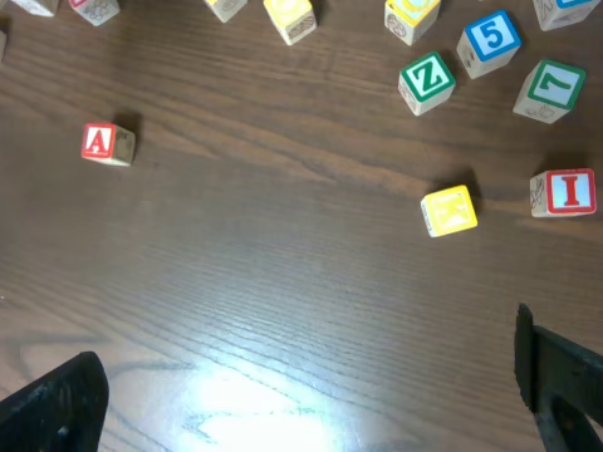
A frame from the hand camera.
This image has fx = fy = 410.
[request] Between the spot at column 92, row 359 and the yellow cube located at column 449, row 210, which is at greater depth?
[reply] The yellow cube located at column 449, row 210
[request] Compared with the spot at column 94, row 150, is the spot at column 549, row 412 closer to the camera?
[reply] Yes
[request] From this vantage point, how far off is the spot at column 382, row 343? (Unit: cm)
[reply] 32.1 centimetres
[request] How far off is the spot at column 274, row 224 from whoever took this picture? (Unit: cm)
[reply] 34.1 centimetres
[request] Is the spot at column 352, row 68 located more distant from the camera compared to the spot at column 508, row 52?
[reply] Yes
[request] Please determine how far apart the spot at column 382, row 343 and the yellow cube located at column 449, row 210 are. (Unit: cm)
[reply] 11.6 centimetres
